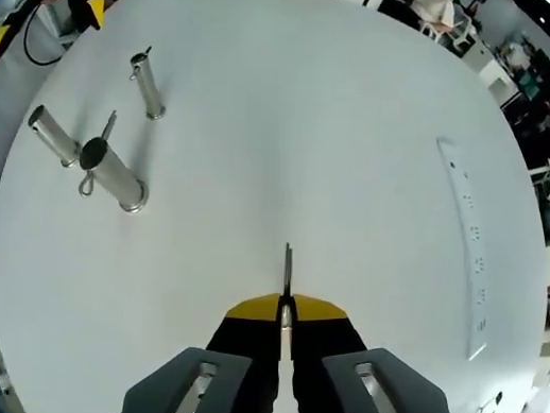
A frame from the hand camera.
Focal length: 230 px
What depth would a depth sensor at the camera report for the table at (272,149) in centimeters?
18.1 cm
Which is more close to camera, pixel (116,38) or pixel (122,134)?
pixel (122,134)
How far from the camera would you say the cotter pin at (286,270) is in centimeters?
15.3 cm
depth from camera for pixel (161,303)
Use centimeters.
13.0 cm
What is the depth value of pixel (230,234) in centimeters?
15.5 cm
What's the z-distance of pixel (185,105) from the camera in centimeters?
17.9 cm
